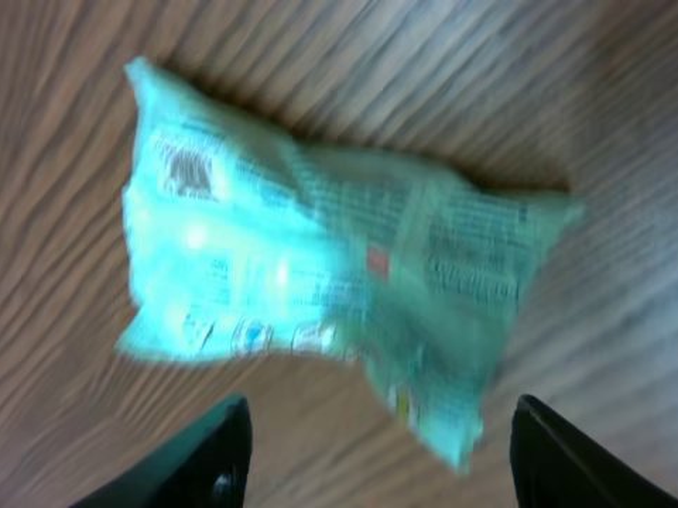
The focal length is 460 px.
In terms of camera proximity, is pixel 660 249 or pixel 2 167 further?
pixel 2 167

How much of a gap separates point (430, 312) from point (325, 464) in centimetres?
10.2

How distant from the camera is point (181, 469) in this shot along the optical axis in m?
0.067

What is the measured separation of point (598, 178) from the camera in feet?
0.347

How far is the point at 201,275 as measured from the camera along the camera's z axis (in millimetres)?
135

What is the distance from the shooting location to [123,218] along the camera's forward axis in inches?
6.63

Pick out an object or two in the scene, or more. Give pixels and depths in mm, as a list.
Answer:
- teal packet (326,268): 122 mm

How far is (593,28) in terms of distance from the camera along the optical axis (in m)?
0.093

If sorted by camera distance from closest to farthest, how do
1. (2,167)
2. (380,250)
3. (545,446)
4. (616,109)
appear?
(545,446) < (616,109) < (380,250) < (2,167)

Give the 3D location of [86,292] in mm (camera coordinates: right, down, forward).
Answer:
(-103, 16, 196)

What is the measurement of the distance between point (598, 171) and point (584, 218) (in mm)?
12

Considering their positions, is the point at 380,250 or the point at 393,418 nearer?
the point at 380,250

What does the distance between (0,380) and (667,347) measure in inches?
11.98

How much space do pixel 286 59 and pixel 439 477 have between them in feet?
0.512

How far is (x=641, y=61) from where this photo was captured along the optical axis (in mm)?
92

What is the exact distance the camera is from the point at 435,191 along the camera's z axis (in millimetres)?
117

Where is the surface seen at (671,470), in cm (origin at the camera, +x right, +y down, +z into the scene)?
(10.5, 6.8, 13.5)

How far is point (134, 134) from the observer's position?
5.90 inches
